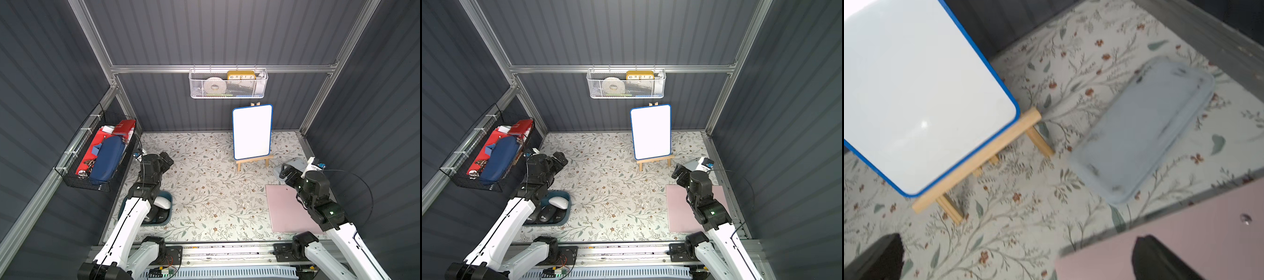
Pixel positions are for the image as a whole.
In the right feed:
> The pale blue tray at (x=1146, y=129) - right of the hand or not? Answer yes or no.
yes
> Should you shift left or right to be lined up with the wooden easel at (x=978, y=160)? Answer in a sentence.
To grasp the wooden easel at (x=978, y=160), the jaws have to slide left.
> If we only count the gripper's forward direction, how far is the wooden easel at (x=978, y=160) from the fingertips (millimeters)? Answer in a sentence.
Counting only the direction the gripper points, the wooden easel at (x=978, y=160) is ahead of the jaw tips by 208 millimeters.
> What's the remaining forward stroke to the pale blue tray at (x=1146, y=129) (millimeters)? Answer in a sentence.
The fingertips would draw level with the pale blue tray at (x=1146, y=129) after a forward move of 204 millimeters.
